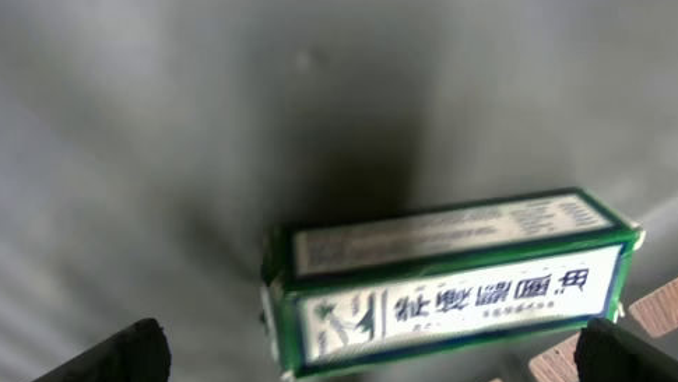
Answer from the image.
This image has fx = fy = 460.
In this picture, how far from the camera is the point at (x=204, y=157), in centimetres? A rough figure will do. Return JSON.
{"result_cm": 11}
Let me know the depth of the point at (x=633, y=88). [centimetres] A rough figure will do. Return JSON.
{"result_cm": 12}
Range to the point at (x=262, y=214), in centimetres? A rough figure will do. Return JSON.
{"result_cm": 12}
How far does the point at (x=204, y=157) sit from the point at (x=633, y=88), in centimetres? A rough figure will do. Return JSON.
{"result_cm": 12}
